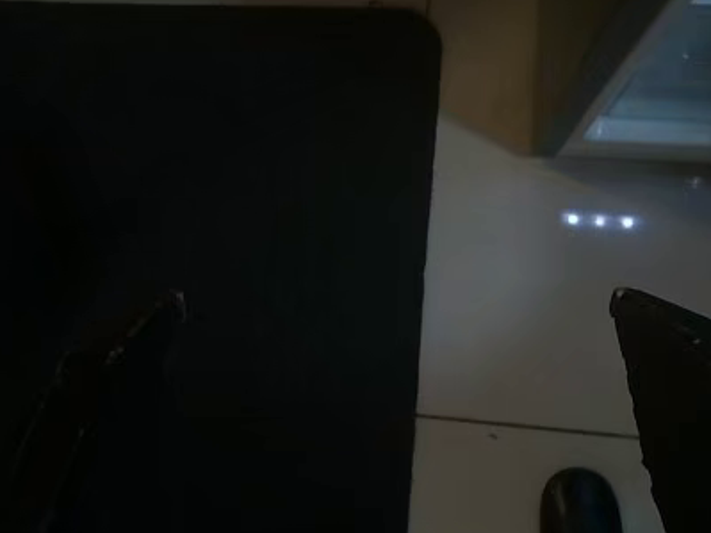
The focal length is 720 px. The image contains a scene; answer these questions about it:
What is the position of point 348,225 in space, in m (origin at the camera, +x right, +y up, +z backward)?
(-0.007, 0.039, -0.688)

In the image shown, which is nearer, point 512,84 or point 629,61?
point 629,61

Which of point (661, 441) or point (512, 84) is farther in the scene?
point (512, 84)

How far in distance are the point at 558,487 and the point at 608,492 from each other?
0.046 metres

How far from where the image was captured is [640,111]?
568mm

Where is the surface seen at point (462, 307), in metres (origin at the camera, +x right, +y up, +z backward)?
(0.101, -0.039, -0.670)

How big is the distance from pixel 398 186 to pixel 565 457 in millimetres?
295

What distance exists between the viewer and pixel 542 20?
0.648m

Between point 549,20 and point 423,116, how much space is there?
0.147 meters

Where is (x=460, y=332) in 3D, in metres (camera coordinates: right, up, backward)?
(0.098, -0.062, -0.668)

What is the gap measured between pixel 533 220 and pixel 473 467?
0.778ft

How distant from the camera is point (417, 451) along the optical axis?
661 mm

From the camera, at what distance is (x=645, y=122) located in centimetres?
57.9

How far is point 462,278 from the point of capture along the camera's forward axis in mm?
673

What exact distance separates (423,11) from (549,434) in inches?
16.65

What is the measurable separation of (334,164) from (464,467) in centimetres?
31.1

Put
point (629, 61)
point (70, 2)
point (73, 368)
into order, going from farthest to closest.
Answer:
point (70, 2) → point (629, 61) → point (73, 368)

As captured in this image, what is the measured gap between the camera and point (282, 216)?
695 mm

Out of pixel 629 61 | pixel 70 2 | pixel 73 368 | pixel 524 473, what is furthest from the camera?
pixel 70 2

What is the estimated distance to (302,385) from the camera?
0.678 meters

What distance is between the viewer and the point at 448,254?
0.677m

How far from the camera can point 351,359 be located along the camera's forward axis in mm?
676

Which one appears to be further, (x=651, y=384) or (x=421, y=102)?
(x=421, y=102)
